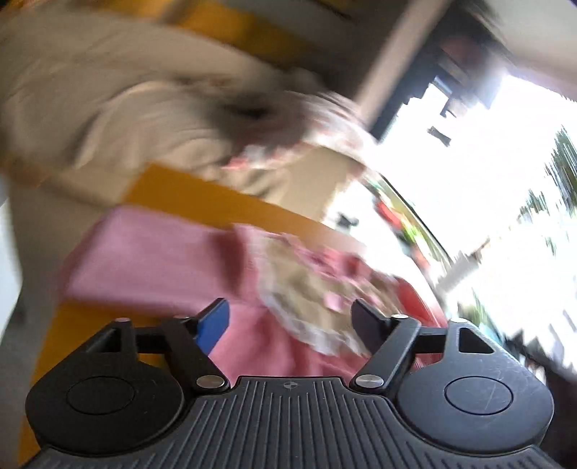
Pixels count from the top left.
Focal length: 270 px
The distance between the lens and the surface at (418, 36) is 88 cm.
The distance from the camera to the surface at (413, 65) comes out to 104 cm.
distance from the surface at (268, 19) to the surface at (184, 366) is roughly 167 cm
Between the surface at (178, 269) and the surface at (184, 366), the greater distance from the camera belongs to the surface at (178, 269).
